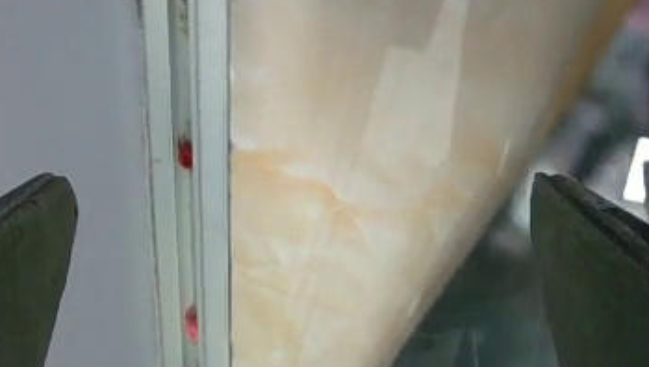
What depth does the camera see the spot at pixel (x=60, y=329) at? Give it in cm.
27.4

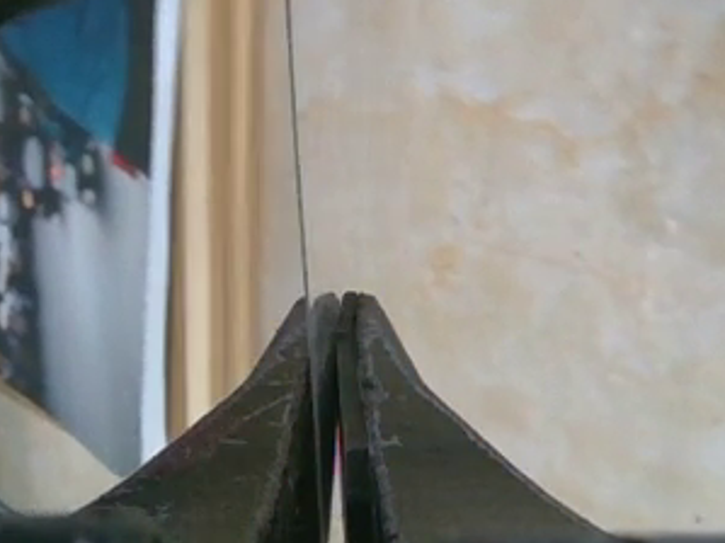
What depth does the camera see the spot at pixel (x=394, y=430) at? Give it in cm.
9.6

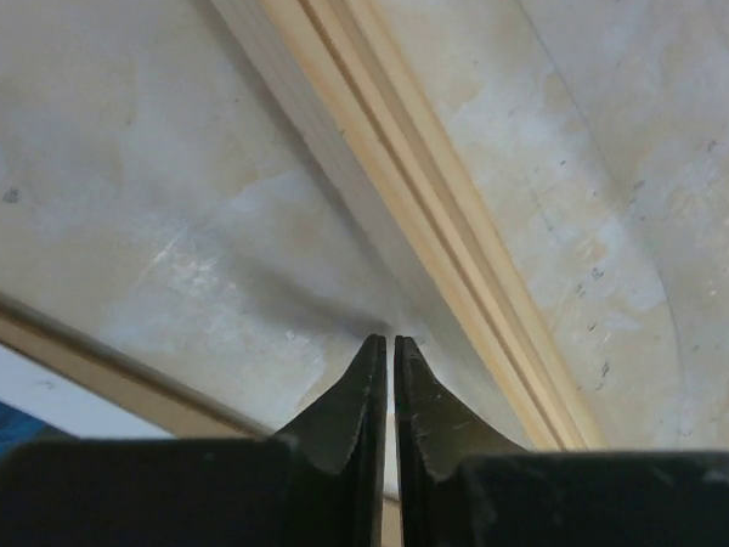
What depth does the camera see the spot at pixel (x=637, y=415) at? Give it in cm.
18.4

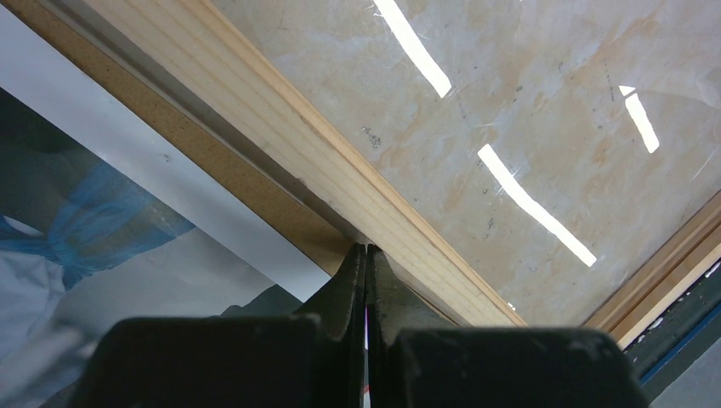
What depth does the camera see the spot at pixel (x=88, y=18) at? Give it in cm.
9.1

